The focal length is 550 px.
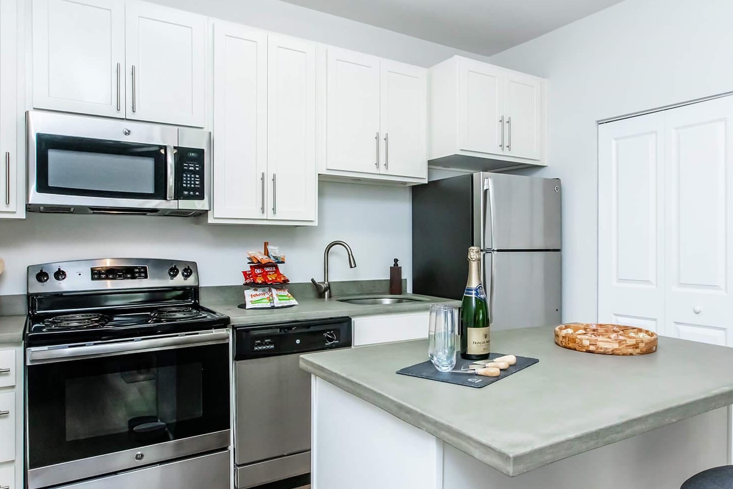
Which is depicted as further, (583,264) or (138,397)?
(583,264)

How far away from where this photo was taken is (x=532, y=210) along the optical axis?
11.5 feet

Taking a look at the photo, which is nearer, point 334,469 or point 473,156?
point 334,469

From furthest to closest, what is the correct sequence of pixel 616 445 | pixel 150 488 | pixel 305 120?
pixel 305 120 → pixel 150 488 → pixel 616 445

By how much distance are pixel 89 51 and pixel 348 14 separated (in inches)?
64.8

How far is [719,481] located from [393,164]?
253 cm

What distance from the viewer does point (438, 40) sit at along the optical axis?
4085 mm

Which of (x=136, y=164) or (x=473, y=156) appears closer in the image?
(x=136, y=164)

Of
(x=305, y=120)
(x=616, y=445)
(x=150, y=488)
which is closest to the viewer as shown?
(x=616, y=445)

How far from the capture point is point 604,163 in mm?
3406

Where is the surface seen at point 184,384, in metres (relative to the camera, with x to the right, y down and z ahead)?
(-0.80, 0.63, 2.55)

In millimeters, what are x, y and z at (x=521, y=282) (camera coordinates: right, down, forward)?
(1013, 248, 3448)

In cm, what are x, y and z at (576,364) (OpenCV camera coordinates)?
(60, 34, 150)

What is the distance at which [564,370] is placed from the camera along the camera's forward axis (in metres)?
1.43

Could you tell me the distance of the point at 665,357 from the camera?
1.59 meters

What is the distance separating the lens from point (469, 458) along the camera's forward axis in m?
1.17

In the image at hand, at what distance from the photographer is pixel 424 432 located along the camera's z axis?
118cm

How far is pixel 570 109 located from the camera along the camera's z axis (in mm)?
3661

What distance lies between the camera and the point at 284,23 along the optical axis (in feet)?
11.6

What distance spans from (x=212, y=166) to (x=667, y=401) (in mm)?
2407

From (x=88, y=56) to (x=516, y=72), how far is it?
2540 mm

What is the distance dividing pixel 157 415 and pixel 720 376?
86.4 inches

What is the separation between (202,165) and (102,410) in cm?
122
